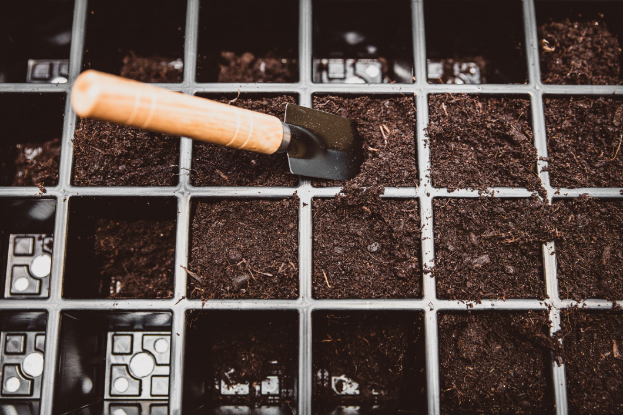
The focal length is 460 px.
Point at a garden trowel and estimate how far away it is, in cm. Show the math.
Pixel: (226, 124)
Edge pixels: (71, 90), (361, 154)
Apparent size = √((361 − 71)² + (154 − 90)²) = 297 px
Physical size ≈ 13.5 cm
Depth = focal length × physical size ÷ apparent size = 460 × 13.5 ÷ 297 = 20.9 cm
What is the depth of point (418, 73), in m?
0.280
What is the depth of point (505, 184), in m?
0.272
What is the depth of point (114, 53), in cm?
30.5
